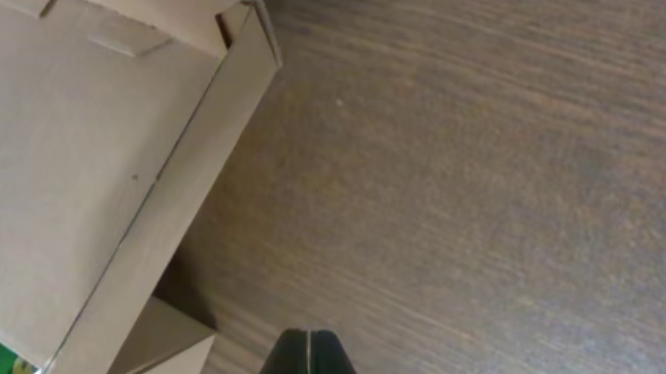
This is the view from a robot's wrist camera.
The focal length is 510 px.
(1) What depth does the camera see point <278, 324> at?
[A] 12.0 cm [B] 2.6 cm [C] 5.6 cm [D] 25.6 cm
Solution: D
(2) Could you estimate how far point <518, 310> is from the camera?
[A] 22.9 cm [B] 10.5 cm
Solution: A
(3) At what distance from the camera does point <583, 8> appear?
[A] 22.4 cm [B] 45.6 cm
Solution: A
(4) Tell me how far it is between point <278, 324> and point <518, 310>.
[A] 46.3 cm [B] 5.5 cm [C] 11.2 cm [D] 22.8 cm
Solution: C
(5) What is the distance between point <294, 220> and point <583, 8>, measured point to point?
[A] 16.3 cm [B] 3.7 cm [C] 1.7 cm [D] 7.7 cm
Solution: A
